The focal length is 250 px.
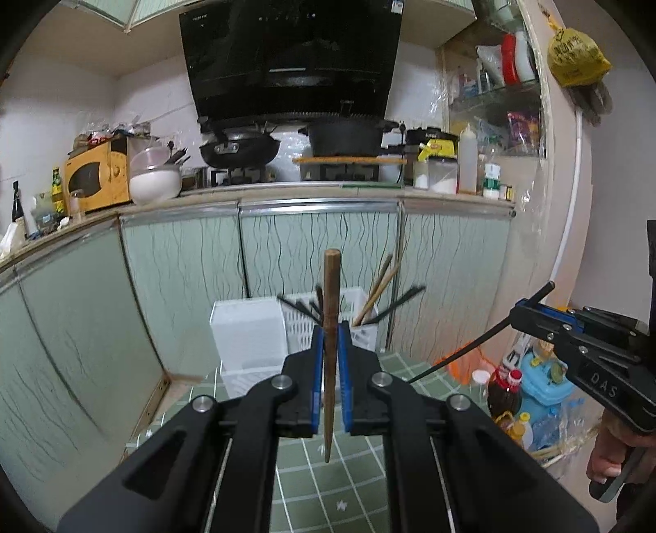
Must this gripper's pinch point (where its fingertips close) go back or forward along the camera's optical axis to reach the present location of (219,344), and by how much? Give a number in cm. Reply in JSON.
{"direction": "forward", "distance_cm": 19.6}

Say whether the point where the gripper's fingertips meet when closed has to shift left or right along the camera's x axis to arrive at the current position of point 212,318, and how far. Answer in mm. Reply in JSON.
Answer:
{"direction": "left", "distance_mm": 161}

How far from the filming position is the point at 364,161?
0.78 meters

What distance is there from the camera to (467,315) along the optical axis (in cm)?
81.8

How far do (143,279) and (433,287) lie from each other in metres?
0.97

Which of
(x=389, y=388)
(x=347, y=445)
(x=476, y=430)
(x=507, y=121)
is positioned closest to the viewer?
(x=476, y=430)

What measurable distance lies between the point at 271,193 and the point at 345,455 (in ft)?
2.01

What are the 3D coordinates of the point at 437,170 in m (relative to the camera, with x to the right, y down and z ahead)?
(0.351, -0.325, 0.711)

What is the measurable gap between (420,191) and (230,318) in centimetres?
62.2

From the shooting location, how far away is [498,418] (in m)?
0.45

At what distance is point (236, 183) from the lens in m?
0.88

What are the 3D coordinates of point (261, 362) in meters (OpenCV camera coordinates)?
(-0.098, 0.133, 0.346)

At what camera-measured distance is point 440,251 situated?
0.71 m

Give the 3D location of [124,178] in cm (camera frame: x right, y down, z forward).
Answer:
(-82.7, -37.7, 71.9)

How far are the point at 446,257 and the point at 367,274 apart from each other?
255 millimetres

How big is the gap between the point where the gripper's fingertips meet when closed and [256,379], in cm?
26.2

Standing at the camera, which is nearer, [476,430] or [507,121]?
[476,430]

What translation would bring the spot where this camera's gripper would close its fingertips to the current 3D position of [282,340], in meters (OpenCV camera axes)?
(-0.063, 0.060, 0.205)

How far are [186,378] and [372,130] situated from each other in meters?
1.22

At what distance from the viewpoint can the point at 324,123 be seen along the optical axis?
0.79m

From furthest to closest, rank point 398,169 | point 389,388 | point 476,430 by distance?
1. point 398,169
2. point 389,388
3. point 476,430

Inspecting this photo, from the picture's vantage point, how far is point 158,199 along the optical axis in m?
0.62

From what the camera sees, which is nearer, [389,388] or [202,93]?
[389,388]

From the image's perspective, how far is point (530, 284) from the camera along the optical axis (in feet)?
2.09

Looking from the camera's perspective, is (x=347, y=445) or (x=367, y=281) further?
(x=367, y=281)

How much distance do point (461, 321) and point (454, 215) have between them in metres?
0.40

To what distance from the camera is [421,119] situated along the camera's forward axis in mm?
1063
